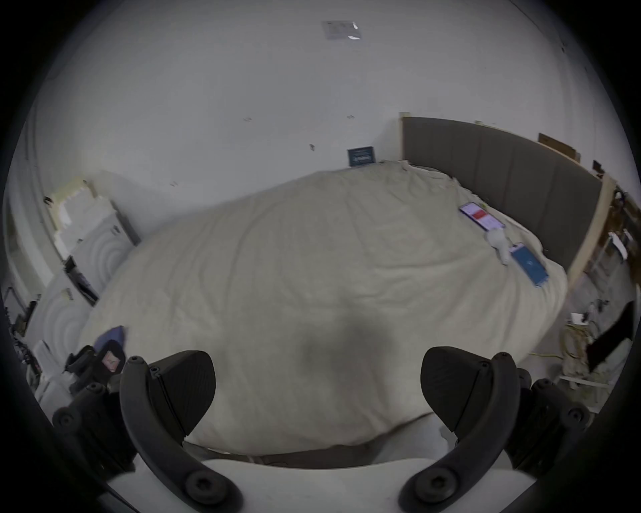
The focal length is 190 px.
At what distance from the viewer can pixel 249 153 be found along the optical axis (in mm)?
1007

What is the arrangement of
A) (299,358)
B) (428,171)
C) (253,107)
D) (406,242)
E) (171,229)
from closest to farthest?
(299,358) < (406,242) < (428,171) < (253,107) < (171,229)

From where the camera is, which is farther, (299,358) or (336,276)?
(336,276)

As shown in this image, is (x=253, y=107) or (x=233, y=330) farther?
(x=253, y=107)

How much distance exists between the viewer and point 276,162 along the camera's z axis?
1.075 meters

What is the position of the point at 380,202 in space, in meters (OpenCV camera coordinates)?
(0.221, -0.204, 0.667)

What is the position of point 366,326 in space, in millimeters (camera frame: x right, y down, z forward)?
(86, 132, 339)

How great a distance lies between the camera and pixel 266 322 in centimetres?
38.1

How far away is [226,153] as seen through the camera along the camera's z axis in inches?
38.49

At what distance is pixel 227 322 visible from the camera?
0.390 metres

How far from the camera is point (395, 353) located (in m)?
0.288

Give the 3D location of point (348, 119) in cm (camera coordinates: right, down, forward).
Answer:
(16.8, -84.7, 96.5)

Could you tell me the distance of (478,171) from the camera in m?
0.504

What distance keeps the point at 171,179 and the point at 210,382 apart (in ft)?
4.798

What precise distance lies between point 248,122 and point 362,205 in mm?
865

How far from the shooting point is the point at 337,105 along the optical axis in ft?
2.964

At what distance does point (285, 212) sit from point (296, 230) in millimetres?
163

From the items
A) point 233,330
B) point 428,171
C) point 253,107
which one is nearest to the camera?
point 233,330

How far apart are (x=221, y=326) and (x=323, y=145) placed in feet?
3.665

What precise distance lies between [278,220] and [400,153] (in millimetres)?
1022

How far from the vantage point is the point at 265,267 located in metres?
0.513

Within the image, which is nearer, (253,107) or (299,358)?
(299,358)

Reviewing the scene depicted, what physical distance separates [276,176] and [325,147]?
1.184 ft
